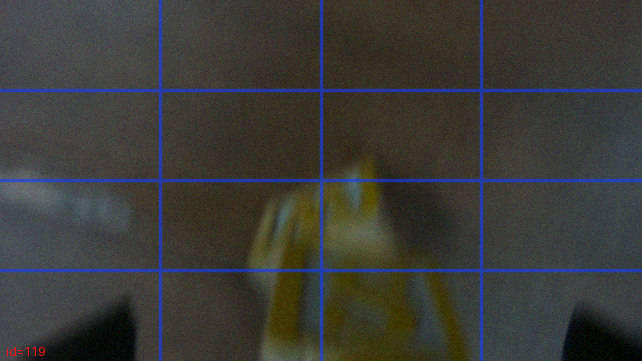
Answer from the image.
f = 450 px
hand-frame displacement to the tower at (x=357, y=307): right 0.002 m, up 0.022 m, back 0.017 m
